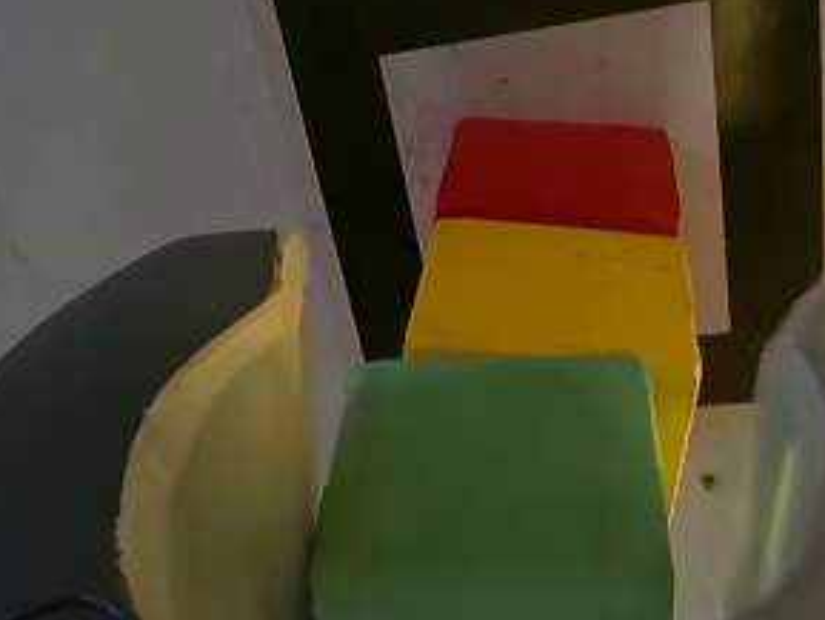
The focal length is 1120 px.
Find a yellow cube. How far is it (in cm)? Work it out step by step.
Pixel: (509, 290)
Opposite edges: (415, 314), (696, 375)
Size in pixels = √((696 - 415)² + (375 - 314)²) = 288 px
True size ≈ 4.1 cm
Depth = focal length · true size / size in pixels = 1120 · 4.1 / 288 = 15.9 cm
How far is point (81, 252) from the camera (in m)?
0.261
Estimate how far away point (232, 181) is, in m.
0.241
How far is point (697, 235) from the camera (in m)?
0.224
